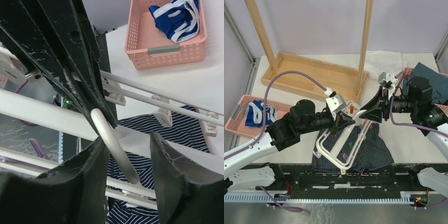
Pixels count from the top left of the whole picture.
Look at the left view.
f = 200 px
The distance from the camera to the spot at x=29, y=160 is 22 cm.
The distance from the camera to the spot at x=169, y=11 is 56 cm.
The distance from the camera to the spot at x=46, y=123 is 22 cm.
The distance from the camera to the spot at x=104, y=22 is 80 cm.
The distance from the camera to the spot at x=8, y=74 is 25 cm.
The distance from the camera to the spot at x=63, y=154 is 54 cm.
